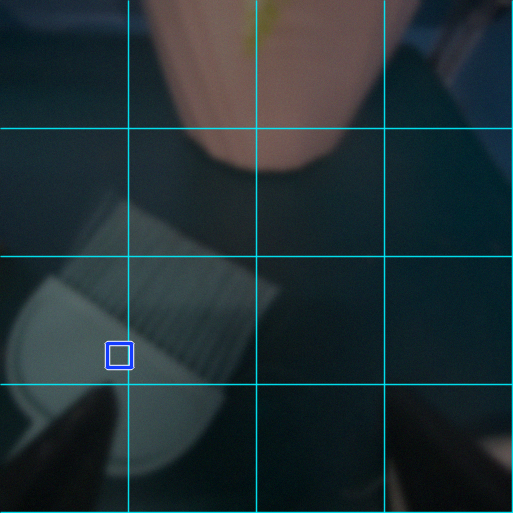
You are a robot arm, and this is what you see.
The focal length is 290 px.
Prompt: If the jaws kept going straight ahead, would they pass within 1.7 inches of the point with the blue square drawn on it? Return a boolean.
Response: false

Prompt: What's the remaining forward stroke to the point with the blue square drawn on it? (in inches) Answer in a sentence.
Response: The point with the blue square drawn on it lies ahead of the gripper tips, along the gripper axis, by 1.9 inches.

